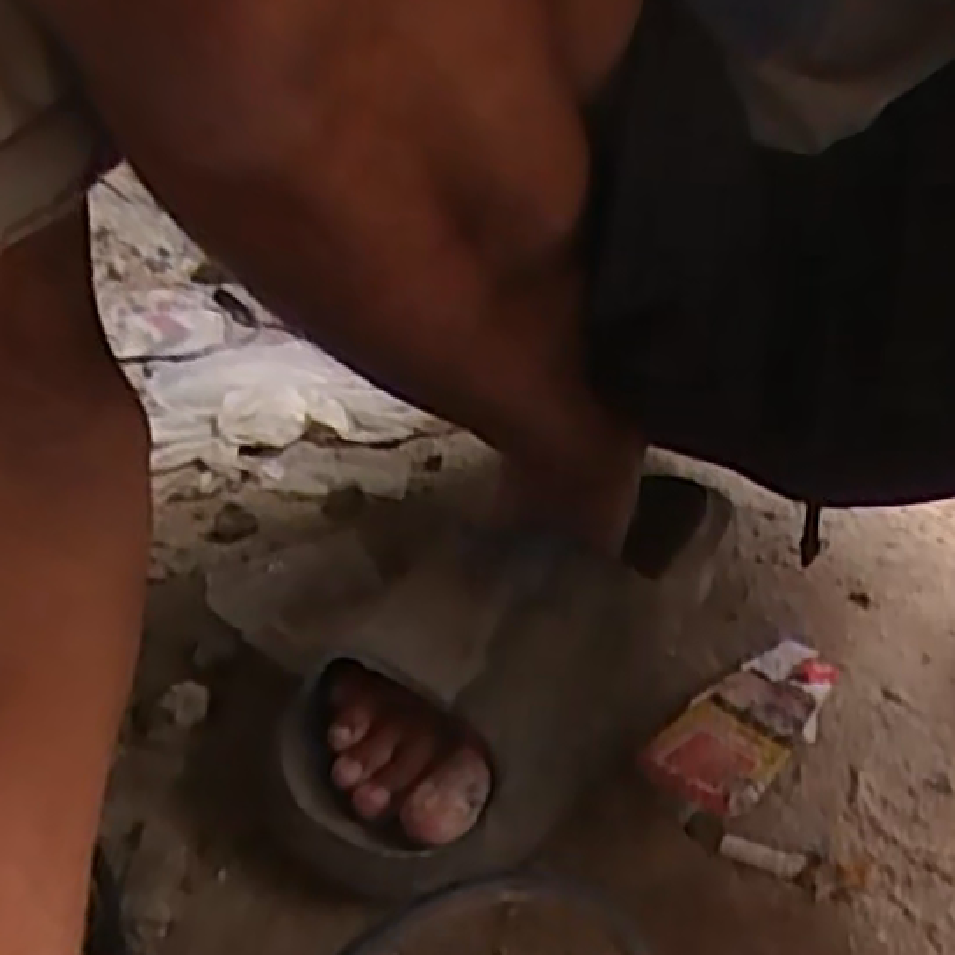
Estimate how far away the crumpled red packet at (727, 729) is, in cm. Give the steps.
Edge pixels: (674, 800), (821, 654)
Physical size ≈ 9.2 cm
Size in the image = √((821 - 674)² + (800 - 654)²) = 207 px
Focal length ≈ 1170 px
Distance from the camera = focal length · physical size / size in the image = 1170 · 9.2 / 207 = 52.0 cm
